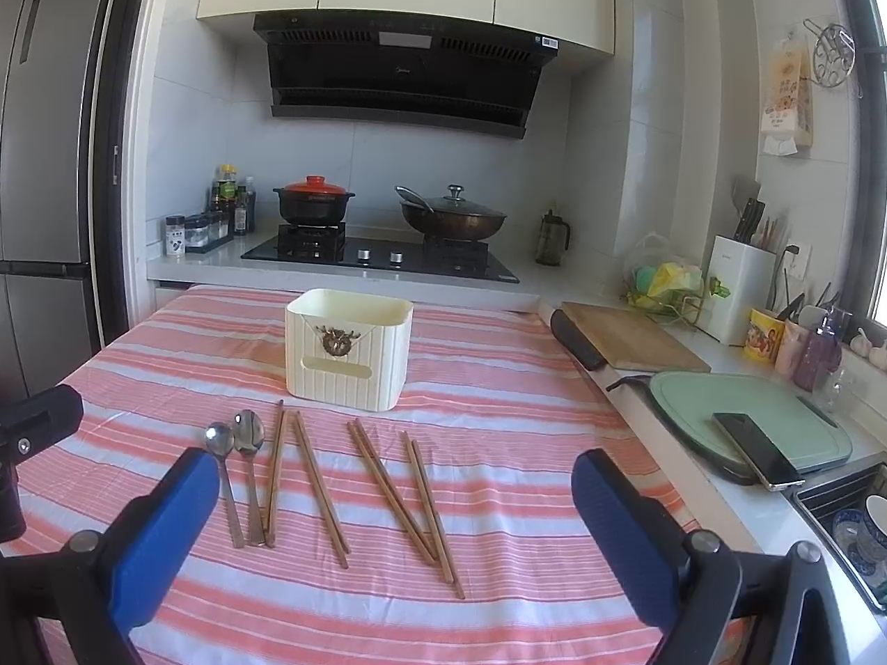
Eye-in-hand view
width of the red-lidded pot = 20.5 cm
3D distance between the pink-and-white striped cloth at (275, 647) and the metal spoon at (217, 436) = 26.3 cm
